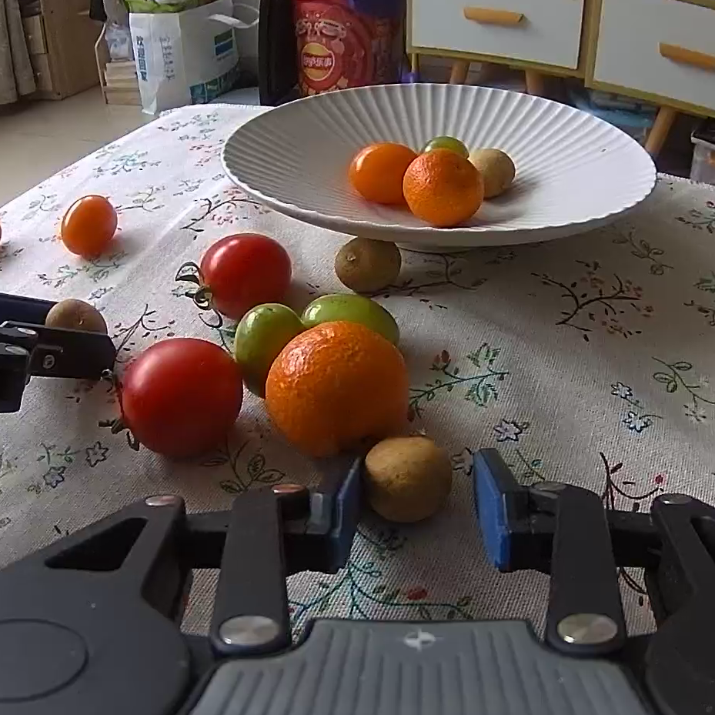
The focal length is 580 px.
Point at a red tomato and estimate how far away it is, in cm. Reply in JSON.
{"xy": [180, 395], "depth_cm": 15.3}
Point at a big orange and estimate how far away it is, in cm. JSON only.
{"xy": [338, 385], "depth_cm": 14.6}
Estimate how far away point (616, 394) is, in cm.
18.5
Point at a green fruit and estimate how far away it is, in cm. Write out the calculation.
Location: (269, 325)
Opposite edges: (242, 373), (284, 304)
Size in pixels = √((284 - 242)² + (373 - 304)²) = 81 px
True size ≈ 2.5 cm
Depth = focal length · true size / size in pixels = 580 · 2.5 / 81 = 17.9 cm
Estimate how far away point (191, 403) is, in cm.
15.3
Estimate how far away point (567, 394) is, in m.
0.185
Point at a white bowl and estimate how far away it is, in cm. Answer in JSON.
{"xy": [582, 173], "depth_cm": 26.6}
